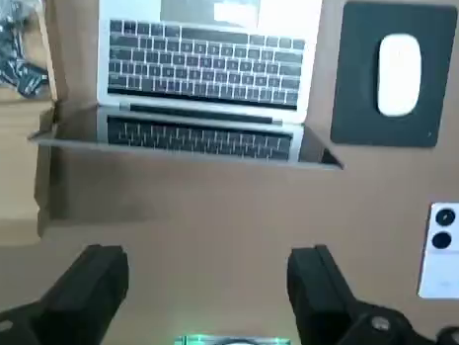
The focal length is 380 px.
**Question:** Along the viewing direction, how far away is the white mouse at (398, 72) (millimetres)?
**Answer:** Around 527 mm.

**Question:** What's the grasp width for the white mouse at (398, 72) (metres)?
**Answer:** Around 0.059 m.

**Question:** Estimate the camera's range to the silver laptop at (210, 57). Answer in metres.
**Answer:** Around 0.539 m.

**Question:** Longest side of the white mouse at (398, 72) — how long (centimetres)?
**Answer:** Around 11.5 cm.

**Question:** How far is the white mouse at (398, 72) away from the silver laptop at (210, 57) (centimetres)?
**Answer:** Around 26.2 cm.

